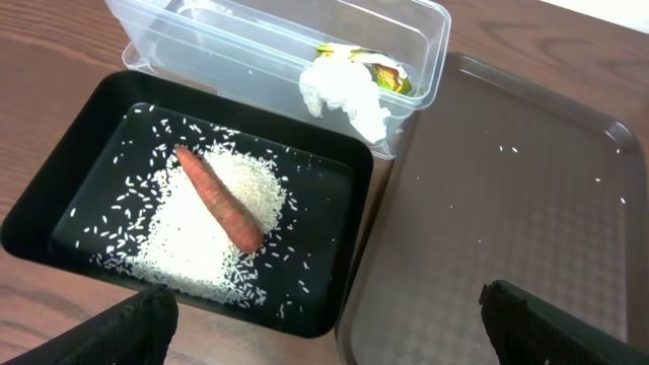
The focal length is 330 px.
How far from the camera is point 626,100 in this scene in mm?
466

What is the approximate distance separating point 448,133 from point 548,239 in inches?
6.34

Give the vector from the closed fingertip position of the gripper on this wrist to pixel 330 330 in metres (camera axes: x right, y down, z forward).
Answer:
(0.003, 0.086, 0.172)

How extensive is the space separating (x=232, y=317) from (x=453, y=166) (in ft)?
0.92

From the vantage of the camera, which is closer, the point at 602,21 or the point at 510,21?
the point at 510,21

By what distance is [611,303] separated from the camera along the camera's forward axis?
0.34m

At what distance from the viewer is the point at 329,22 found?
39.1 centimetres

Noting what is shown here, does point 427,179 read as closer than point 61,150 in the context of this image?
No

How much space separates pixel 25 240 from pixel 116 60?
8.38 inches

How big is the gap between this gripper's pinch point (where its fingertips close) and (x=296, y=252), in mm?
225

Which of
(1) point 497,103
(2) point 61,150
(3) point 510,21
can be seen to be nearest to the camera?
(2) point 61,150

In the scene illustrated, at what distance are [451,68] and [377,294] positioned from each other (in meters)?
0.31

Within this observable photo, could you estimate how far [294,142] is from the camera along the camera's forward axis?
351mm

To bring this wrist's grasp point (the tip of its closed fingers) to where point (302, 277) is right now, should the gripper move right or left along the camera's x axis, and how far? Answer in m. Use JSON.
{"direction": "left", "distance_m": 0.022}

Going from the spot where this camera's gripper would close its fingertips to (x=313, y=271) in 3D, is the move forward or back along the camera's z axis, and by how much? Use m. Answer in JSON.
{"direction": "forward", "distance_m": 0.217}

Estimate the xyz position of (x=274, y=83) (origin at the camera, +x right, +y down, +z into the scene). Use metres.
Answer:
(-0.052, -0.098, 0.326)

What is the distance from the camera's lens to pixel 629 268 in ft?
1.19

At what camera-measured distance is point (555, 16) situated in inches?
20.26

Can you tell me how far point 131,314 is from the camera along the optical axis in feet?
0.24

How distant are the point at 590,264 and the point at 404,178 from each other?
226 millimetres

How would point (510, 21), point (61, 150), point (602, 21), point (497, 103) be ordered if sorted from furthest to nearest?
point (602, 21)
point (510, 21)
point (497, 103)
point (61, 150)

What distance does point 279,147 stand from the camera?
35.6 centimetres

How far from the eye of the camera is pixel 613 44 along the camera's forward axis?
510 millimetres

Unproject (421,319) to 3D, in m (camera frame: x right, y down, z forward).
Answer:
(0.089, 0.129, 0.310)

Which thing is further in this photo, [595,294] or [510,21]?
[510,21]

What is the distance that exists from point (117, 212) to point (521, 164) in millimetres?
442

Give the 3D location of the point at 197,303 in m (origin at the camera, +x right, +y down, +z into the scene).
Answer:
(-0.113, 0.105, 0.285)
